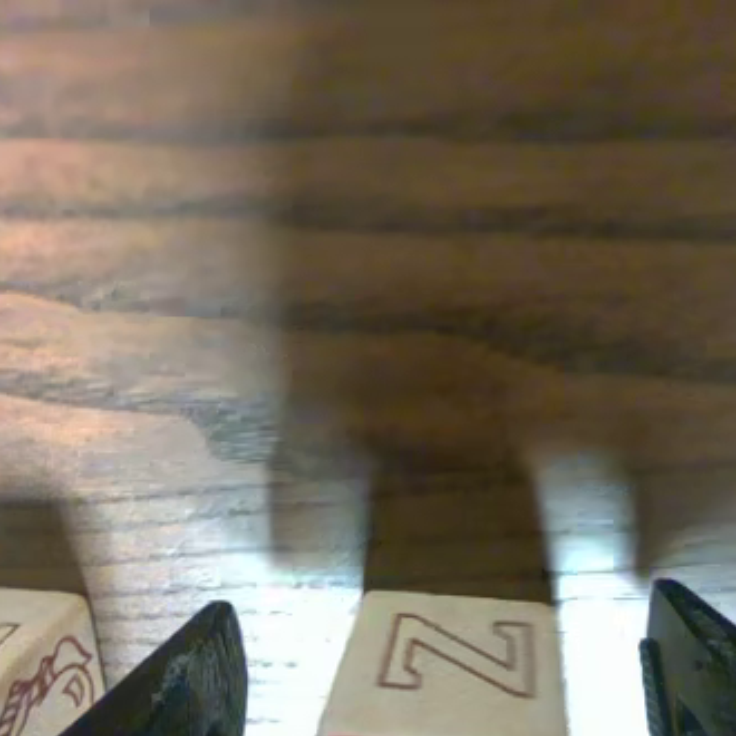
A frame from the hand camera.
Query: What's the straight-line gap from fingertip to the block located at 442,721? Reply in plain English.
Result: About 1 centimetre.
